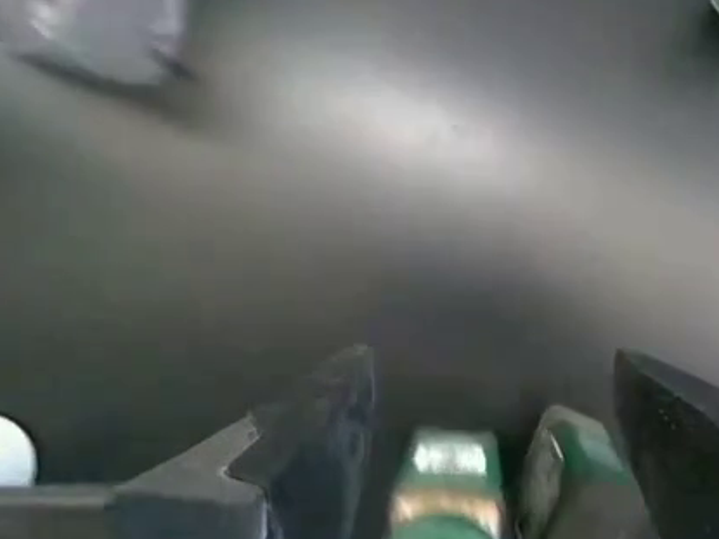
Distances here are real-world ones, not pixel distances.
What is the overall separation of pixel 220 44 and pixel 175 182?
0.243 feet

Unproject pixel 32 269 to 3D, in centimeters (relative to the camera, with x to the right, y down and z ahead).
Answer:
(-17.1, 0.0, 32.7)

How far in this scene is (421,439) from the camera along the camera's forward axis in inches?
10.48

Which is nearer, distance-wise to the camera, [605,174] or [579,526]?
[579,526]

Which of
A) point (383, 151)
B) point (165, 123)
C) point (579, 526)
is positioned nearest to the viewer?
point (579, 526)

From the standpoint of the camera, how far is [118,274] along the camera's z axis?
0.315 m

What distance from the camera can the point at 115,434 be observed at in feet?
1.044

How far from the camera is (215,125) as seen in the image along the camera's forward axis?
0.986 ft

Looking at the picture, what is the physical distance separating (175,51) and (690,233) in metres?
0.271

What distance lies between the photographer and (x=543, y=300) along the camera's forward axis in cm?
26.3

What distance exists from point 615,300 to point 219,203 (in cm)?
20.4

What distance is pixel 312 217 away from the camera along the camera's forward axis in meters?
0.290

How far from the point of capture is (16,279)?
1.079 feet

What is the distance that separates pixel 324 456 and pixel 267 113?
242mm

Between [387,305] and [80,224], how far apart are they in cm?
16.8

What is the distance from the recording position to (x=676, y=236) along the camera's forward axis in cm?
24.7

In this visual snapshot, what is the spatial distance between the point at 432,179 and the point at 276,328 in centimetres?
10.9

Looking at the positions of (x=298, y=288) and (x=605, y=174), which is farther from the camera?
(x=298, y=288)

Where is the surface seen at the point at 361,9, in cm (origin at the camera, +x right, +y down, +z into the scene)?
(0.2, -12.8, 28.2)

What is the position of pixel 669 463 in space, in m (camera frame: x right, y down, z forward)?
(0.045, 0.028, 0.076)

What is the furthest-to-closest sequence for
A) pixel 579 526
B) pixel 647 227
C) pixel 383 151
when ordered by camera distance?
pixel 383 151
pixel 647 227
pixel 579 526

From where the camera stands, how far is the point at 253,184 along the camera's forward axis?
29.6cm

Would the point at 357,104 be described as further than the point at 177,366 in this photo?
No
